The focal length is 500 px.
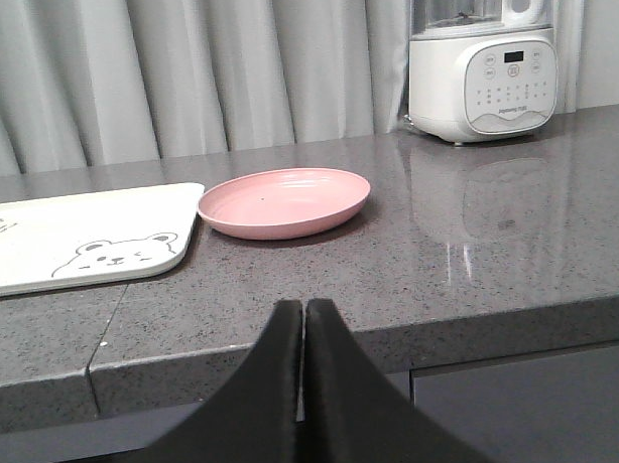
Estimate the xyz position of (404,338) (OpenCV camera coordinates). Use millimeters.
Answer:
(69, 78, 366)

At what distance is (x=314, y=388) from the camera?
0.093 metres

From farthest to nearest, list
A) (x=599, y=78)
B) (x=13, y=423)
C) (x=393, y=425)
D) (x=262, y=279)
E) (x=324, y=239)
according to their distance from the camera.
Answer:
(x=599, y=78) > (x=324, y=239) > (x=262, y=279) > (x=13, y=423) > (x=393, y=425)

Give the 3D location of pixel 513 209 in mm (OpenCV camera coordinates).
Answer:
(218, -23, 538)

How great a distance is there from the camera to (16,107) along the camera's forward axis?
901 mm

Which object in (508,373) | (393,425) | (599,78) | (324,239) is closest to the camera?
(393,425)

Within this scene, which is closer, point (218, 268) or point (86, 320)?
point (86, 320)

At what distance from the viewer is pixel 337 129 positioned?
0.969 meters

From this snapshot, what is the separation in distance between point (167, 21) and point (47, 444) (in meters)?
0.733

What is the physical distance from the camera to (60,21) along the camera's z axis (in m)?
0.853

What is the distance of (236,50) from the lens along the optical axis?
90.9 centimetres

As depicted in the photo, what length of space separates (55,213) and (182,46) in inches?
15.88

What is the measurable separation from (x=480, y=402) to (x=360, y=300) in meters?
0.127

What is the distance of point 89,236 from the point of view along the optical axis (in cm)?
56.4

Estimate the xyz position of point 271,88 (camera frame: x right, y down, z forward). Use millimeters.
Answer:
(-69, -265, 914)

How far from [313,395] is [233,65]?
35.59 inches

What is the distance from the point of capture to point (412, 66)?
2.817ft

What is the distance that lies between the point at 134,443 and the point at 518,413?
0.304 meters

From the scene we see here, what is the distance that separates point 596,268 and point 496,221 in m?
0.118

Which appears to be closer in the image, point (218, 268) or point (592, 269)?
point (592, 269)

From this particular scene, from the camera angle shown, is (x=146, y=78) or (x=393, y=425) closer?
(x=393, y=425)

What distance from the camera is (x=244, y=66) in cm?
91.9

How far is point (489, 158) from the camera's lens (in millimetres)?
732
